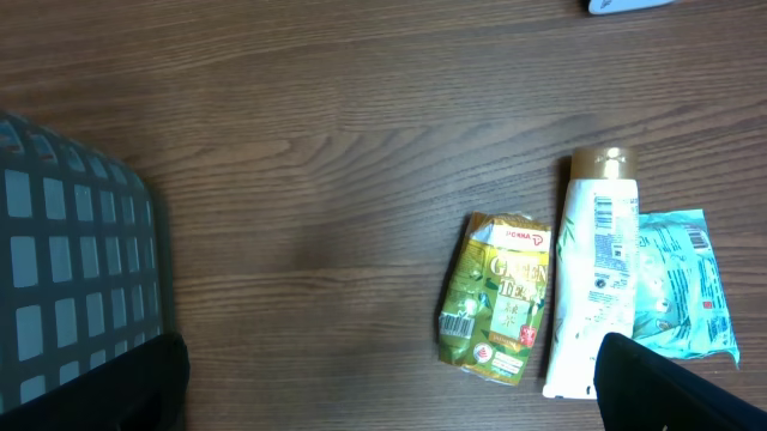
Distance from the claw tips to the green packet near (491, 315) is estimated at 236 millimeters.
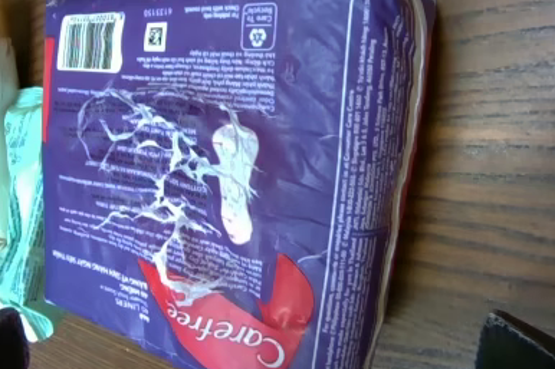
Distance from the claw tips to the purple pack near (235, 88) is estimated at 61 millimeters.
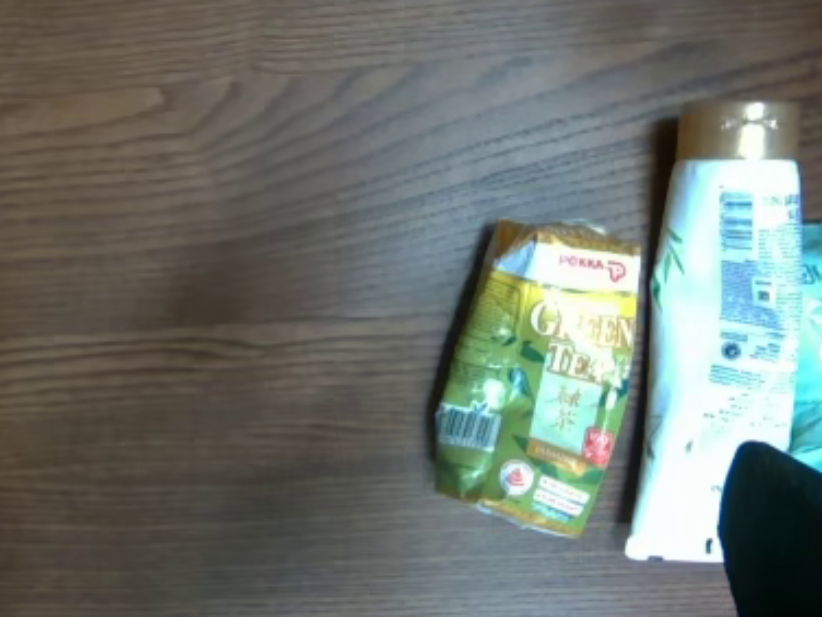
Distance from the claw tips to the green packet near (532, 410) is estimated at 237 millimeters.
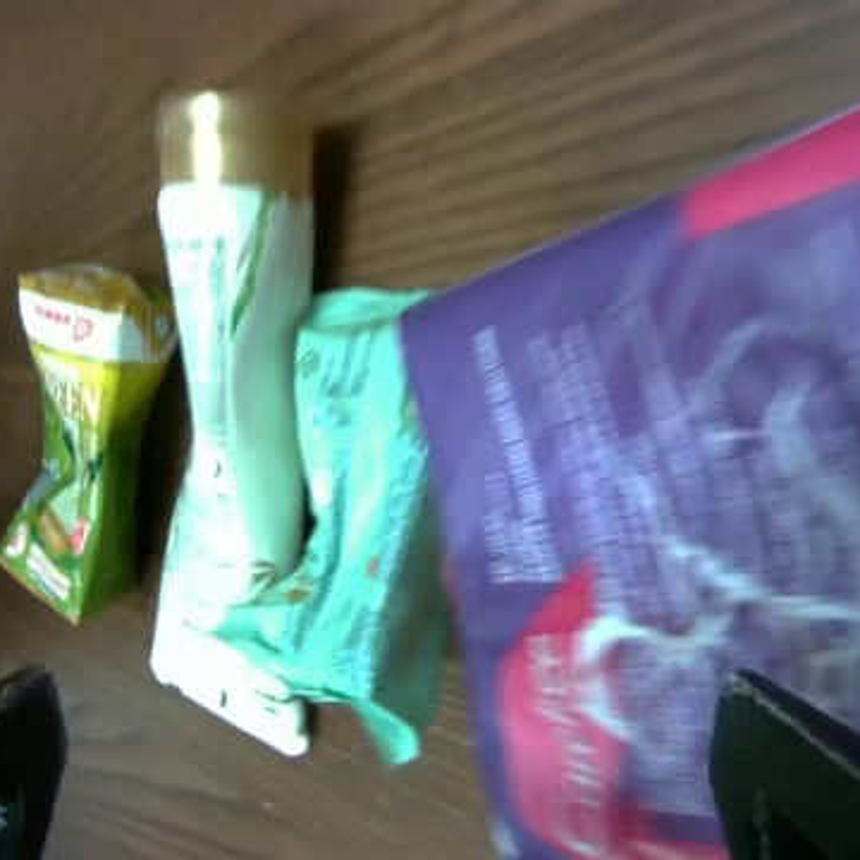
Distance from the claw tips to the purple pack near (784, 402) is estimated at 75 millimeters.
